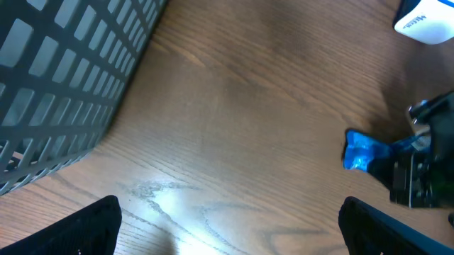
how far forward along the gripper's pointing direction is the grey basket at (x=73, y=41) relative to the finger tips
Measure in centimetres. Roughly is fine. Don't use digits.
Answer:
Twelve centimetres.
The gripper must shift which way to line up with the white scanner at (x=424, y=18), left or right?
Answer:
Right.
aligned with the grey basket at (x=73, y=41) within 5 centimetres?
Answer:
No.
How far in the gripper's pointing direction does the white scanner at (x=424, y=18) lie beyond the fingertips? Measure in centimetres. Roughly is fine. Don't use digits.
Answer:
Thirty-two centimetres.
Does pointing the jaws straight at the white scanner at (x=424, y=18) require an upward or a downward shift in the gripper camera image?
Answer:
Up.
